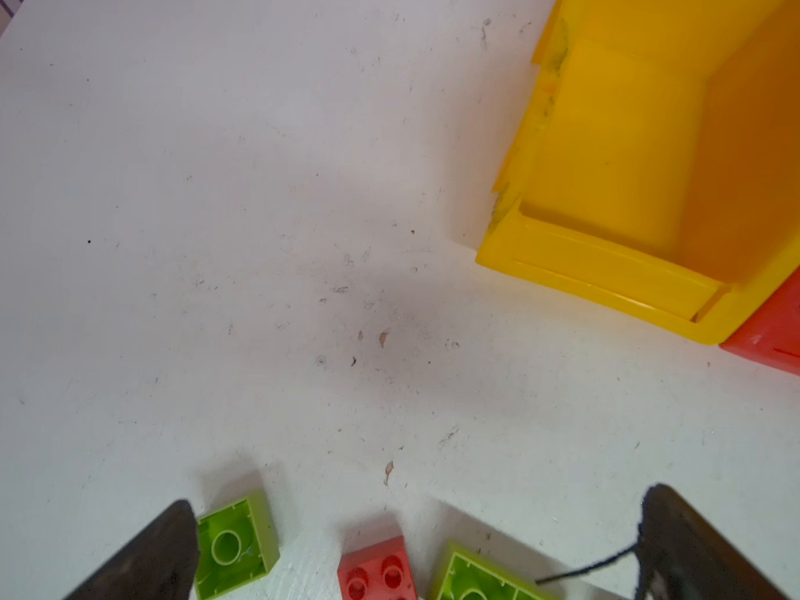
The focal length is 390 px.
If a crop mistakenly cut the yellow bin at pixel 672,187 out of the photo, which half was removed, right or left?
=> right
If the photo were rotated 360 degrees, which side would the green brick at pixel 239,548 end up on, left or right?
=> left
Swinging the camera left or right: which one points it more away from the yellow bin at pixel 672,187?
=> left
